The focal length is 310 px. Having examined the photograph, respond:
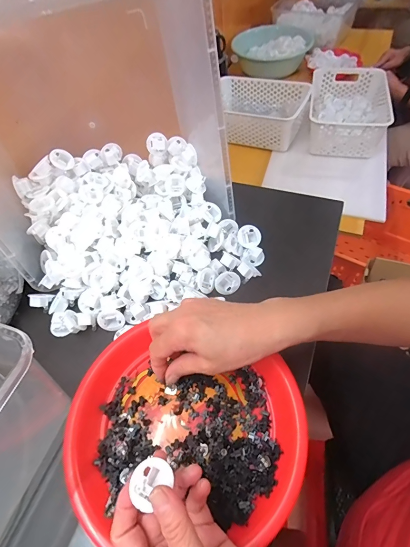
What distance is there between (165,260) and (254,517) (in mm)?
285

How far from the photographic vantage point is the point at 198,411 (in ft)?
1.086

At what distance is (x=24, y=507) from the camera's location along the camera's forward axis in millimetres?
302

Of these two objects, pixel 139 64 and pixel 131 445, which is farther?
pixel 139 64

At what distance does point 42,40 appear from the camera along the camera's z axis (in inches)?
15.42

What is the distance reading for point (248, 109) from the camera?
105.8 cm

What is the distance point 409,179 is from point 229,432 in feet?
6.066

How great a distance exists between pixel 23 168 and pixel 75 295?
20.3 centimetres

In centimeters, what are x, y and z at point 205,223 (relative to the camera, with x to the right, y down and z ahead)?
(0.1, -7.2, 45.6)

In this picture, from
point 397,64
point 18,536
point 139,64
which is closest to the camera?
point 18,536

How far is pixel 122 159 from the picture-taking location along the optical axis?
1.621ft

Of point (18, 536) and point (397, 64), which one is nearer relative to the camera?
point (18, 536)

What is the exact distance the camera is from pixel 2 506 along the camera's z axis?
0.303m

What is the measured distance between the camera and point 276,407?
322mm

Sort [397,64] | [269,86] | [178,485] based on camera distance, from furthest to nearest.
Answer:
[397,64] → [269,86] → [178,485]

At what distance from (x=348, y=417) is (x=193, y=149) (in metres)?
0.478

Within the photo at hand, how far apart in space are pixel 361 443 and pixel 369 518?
0.460 feet

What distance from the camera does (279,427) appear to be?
0.311 meters

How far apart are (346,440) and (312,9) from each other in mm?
1686

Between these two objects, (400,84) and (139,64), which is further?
(400,84)

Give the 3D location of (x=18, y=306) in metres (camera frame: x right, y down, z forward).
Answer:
(-0.254, 0.044, 0.427)

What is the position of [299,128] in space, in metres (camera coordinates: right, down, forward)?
(0.295, -0.454, 0.982)

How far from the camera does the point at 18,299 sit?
0.429m
